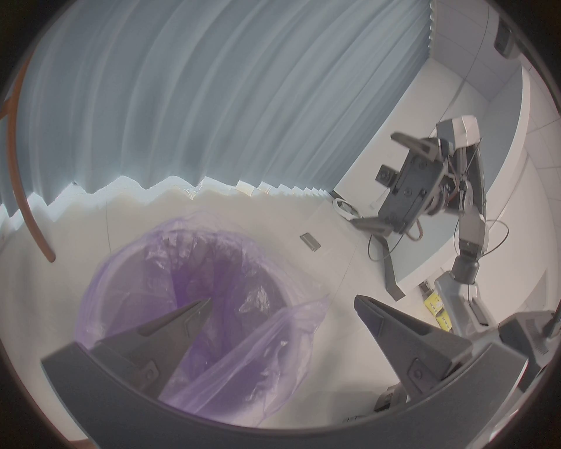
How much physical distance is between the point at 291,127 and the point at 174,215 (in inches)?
27.61

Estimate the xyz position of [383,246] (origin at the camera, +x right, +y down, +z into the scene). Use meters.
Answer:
(1.302, 0.278, 1.699)

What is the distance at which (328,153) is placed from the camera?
1196mm

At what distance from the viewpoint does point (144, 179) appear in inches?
15.99

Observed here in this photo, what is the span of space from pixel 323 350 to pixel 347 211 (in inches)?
61.82

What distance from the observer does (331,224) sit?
128.6cm

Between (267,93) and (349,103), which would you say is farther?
(349,103)

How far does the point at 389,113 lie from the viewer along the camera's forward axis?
4.272ft

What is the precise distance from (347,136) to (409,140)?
4.451 feet

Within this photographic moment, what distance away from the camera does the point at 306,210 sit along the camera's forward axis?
1192 millimetres

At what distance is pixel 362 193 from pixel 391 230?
1.922 m

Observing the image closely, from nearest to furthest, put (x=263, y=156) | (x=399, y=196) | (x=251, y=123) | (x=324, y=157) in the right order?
(x=399, y=196)
(x=251, y=123)
(x=263, y=156)
(x=324, y=157)

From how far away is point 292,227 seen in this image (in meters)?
0.878

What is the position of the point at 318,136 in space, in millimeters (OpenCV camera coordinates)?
(261, -621, 952)

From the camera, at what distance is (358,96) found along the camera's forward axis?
31.84 inches

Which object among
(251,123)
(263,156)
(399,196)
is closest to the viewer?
(399,196)

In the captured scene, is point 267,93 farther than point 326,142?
No

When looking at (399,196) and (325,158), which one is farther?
(325,158)

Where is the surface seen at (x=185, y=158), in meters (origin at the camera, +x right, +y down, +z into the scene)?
(-0.400, -0.276, 0.537)

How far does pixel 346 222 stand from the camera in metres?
1.571

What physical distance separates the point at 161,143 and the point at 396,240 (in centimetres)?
212.8

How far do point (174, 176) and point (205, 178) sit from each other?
0.539 ft

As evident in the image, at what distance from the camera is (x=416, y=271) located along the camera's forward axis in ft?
2.582
